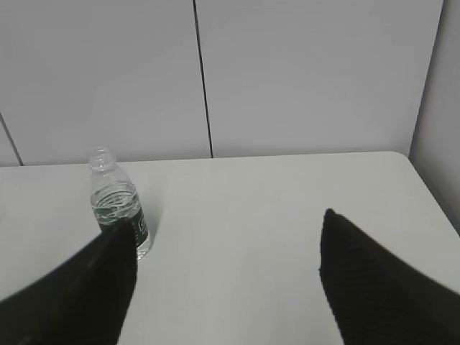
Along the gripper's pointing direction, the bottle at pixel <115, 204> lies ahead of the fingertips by thirty centimetres.
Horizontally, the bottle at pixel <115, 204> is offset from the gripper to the left.
